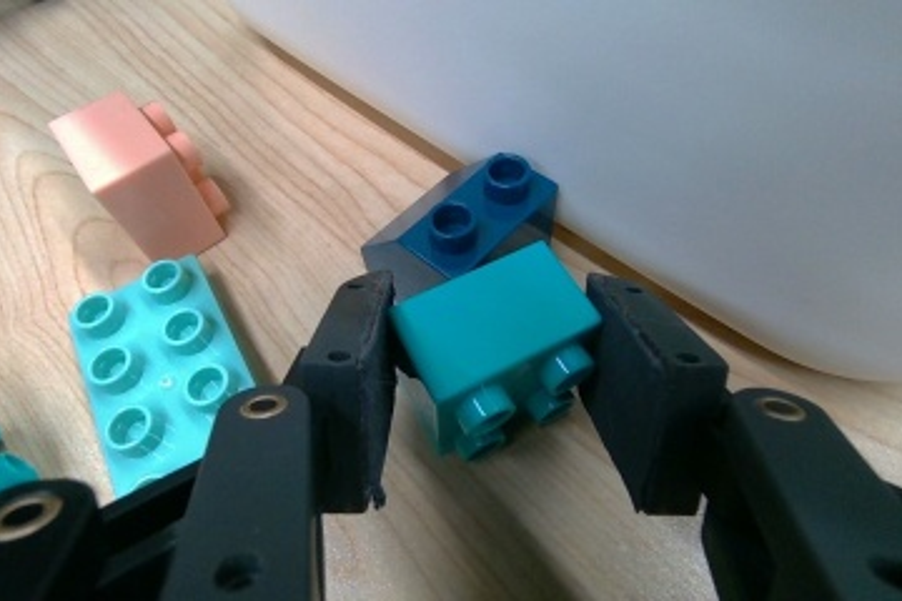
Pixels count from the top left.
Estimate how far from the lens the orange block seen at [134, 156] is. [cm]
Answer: Around 12.1 centimeters.
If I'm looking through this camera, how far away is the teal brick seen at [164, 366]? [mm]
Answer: Roughly 116 millimeters from the viewpoint.
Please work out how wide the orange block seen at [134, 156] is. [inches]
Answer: Around 0.9 inches, I'd say.
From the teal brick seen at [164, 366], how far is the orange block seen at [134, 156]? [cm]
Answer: I get 4.8 centimeters.
